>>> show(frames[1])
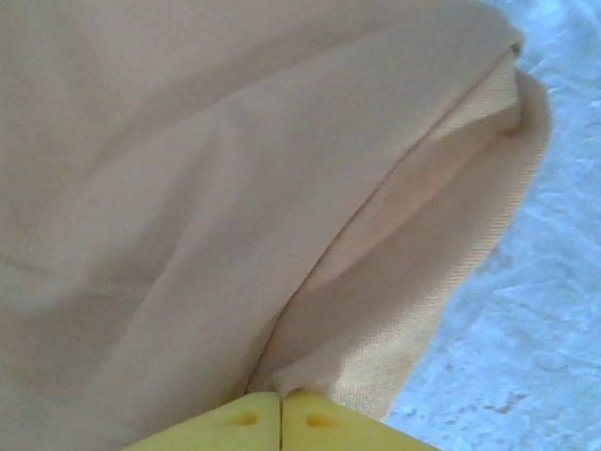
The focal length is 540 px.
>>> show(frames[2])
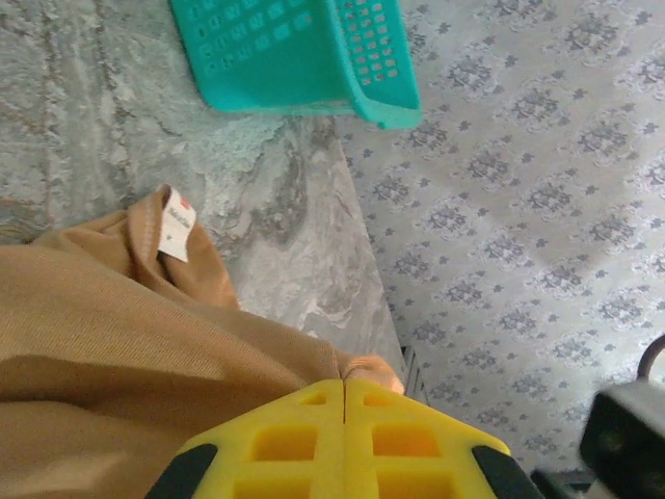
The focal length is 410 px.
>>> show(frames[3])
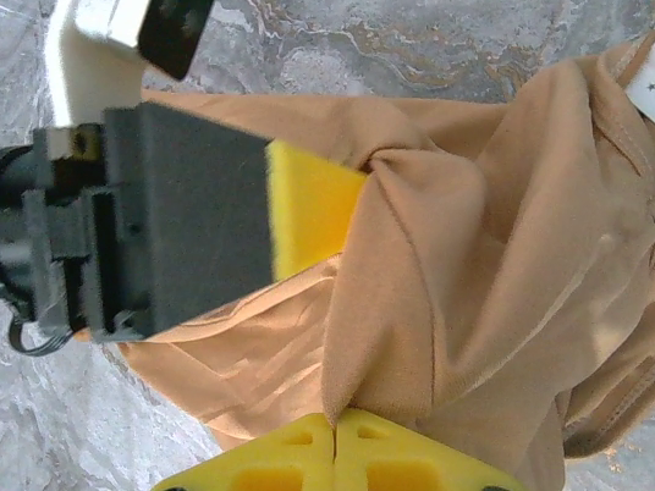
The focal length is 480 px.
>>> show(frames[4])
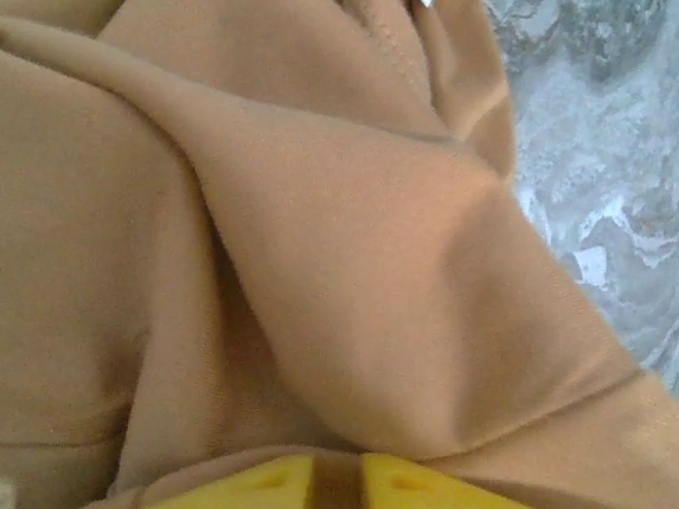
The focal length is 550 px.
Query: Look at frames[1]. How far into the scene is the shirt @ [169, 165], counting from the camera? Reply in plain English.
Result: The shirt @ [169, 165] sits 12.9 cm from the camera.
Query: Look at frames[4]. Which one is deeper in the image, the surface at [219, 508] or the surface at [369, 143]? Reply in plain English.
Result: Of the surface at [369, 143] and the surface at [219, 508], the camera is farther from the surface at [369, 143].
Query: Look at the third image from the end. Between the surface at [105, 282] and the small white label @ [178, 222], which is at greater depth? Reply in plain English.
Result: When the surface at [105, 282] and the small white label @ [178, 222] are compared by camera distance, the farther is the small white label @ [178, 222].
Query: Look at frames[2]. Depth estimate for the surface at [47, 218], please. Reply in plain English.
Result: Measured from the camera, the surface at [47, 218] is 15.4 cm away.
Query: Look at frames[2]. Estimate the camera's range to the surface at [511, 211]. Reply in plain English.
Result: The camera sees the surface at [511, 211] at a depth of 53.1 cm.
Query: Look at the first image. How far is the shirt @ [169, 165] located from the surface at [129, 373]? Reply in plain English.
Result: The distance from the shirt @ [169, 165] to the surface at [129, 373] is 4.9 cm.
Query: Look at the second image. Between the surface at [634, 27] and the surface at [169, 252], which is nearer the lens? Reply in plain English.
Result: Comparing the surface at [169, 252] with the surface at [634, 27], the nearer to the camera is the surface at [169, 252].
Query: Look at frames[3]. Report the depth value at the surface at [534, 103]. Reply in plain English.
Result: The surface at [534, 103] sits 18.2 cm from the camera.
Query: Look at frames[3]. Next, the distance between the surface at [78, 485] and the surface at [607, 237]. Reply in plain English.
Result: Going straight from the surface at [78, 485] to the surface at [607, 237] covers 52.1 cm.
